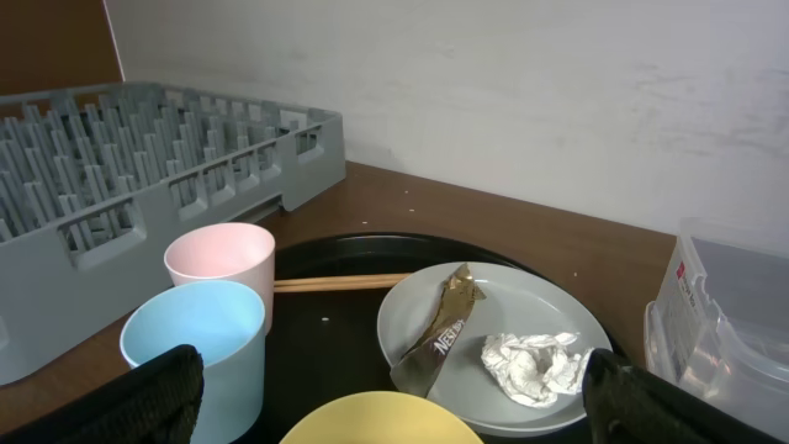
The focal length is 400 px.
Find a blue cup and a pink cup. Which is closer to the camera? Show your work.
Blue cup: at (206, 315), depth ~ 26.8 cm
Pink cup: at (223, 252), depth ~ 33.3 cm
Comparison: 26.8 < 33.3
Closer: blue cup
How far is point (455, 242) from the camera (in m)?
0.45
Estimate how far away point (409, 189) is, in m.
0.63
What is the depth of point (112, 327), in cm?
34.1
